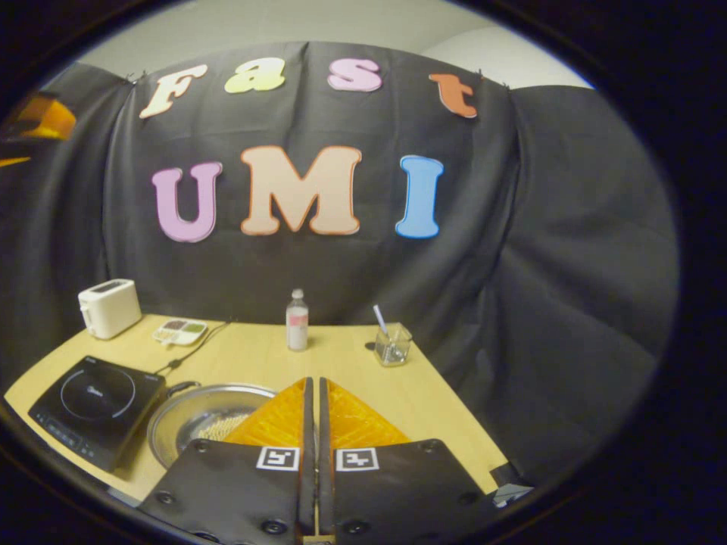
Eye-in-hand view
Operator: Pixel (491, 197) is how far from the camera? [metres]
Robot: 0.809 m
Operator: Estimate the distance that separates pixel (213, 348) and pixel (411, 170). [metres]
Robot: 0.884 m
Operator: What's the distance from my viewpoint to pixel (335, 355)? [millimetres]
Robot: 639 mm
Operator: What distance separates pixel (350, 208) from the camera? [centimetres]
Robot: 74.5 cm
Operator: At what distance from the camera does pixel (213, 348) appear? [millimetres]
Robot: 552 mm
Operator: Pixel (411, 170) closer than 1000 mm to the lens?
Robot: Yes
